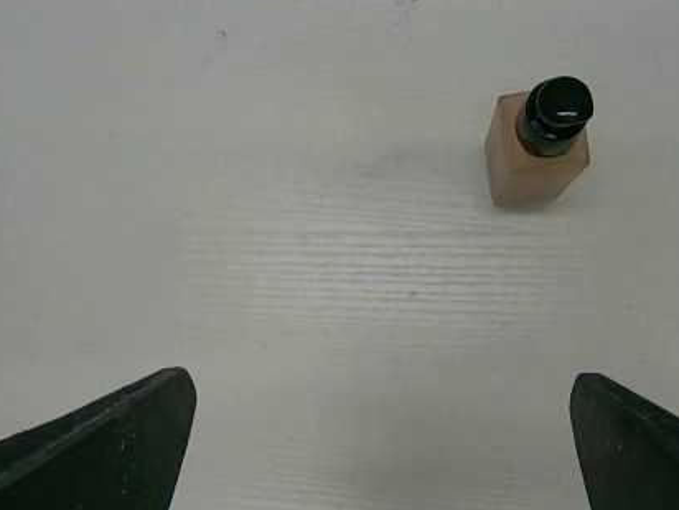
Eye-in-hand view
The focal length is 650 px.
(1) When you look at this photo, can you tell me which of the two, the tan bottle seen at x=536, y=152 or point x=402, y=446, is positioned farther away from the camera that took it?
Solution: point x=402, y=446
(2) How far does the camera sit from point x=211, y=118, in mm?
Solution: 326
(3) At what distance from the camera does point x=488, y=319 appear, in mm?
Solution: 296
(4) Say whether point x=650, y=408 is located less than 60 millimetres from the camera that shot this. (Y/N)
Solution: N
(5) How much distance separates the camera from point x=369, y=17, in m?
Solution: 0.322
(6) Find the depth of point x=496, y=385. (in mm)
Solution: 291
